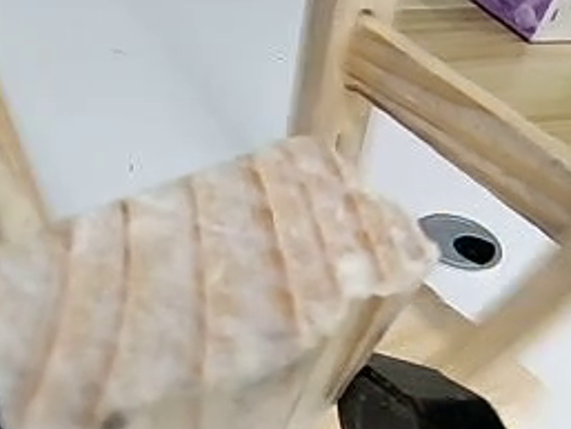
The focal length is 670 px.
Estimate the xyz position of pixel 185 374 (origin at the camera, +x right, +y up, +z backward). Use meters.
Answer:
(-0.010, -0.015, -0.064)

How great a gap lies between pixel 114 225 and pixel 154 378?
20mm

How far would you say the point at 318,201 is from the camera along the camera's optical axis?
79 mm

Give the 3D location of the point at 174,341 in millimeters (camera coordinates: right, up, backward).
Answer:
(-11, -13, -67)

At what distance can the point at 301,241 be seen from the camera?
75 millimetres

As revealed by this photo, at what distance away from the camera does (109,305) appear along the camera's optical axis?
69 millimetres

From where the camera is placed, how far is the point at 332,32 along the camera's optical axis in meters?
0.28

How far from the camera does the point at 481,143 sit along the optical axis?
23.6 cm

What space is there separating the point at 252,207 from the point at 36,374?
0.03 m

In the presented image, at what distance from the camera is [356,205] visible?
0.258 feet

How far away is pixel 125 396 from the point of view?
0.206ft

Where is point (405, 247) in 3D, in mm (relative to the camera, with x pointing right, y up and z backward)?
(12, -4, -74)

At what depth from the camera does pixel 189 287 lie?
0.07 m

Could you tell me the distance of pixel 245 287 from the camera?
2.81 inches
